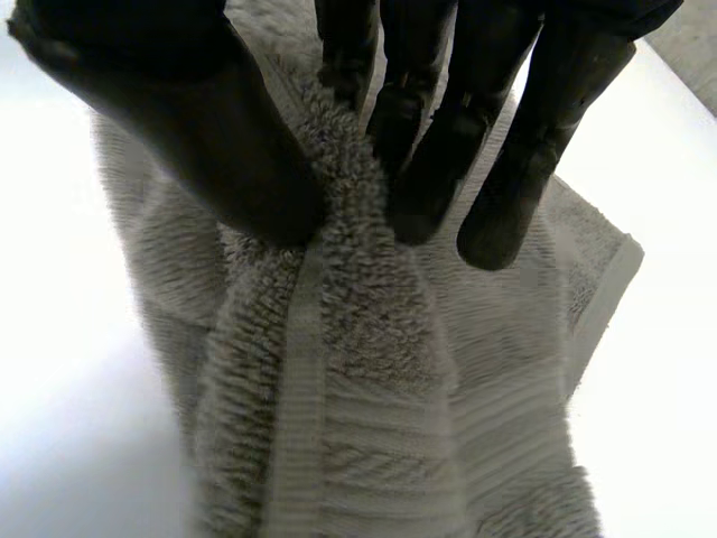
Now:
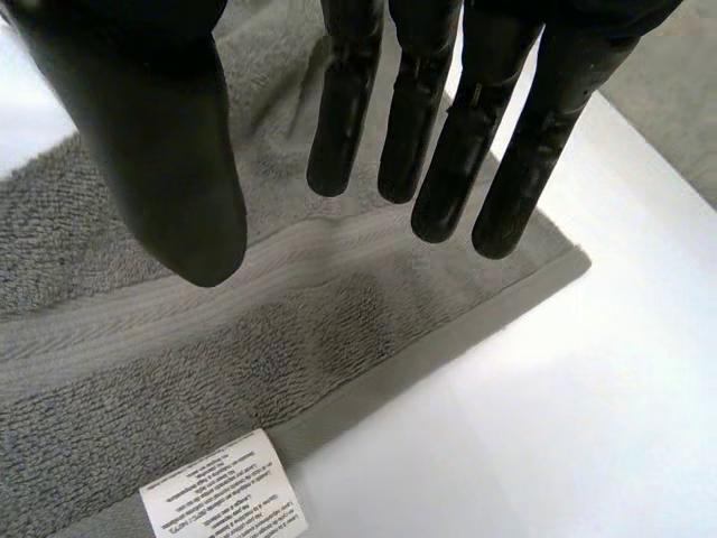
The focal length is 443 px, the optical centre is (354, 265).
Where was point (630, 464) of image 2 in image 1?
[618, 367]
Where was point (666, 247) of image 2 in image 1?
[666, 158]
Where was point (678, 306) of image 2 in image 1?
[675, 217]
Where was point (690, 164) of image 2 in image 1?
[698, 72]
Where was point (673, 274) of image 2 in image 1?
[672, 185]
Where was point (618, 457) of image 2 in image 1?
[607, 361]
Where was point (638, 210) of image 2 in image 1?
[638, 120]
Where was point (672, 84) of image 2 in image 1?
out of view
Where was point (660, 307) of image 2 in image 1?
[656, 217]
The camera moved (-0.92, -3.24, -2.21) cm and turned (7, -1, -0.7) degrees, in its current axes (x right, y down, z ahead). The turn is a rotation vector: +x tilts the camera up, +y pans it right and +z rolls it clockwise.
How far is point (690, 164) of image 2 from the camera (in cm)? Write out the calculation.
In image 1: (698, 72)
Lens distortion: small
With the camera's turn undone = (698, 72) rotated by (-7, 1, 0.7) degrees = (697, 135)
Disparity in y = 135 - 164 = -29 px
Pixels from centre = 135 - 265 = -130 px
Depth = (focal length · move down - pixels from centre · move ahead) / disparity = (443 · (-3.24) - (-130) · (-2.21)) / (-29) = (-1435.32 - 287.3) / (-29) = -1722.62 / (-29) = 59.4 cm
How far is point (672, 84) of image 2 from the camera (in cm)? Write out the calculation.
In image 1: out of view, so can't triangulate
Depth ≈ 59.7 cm
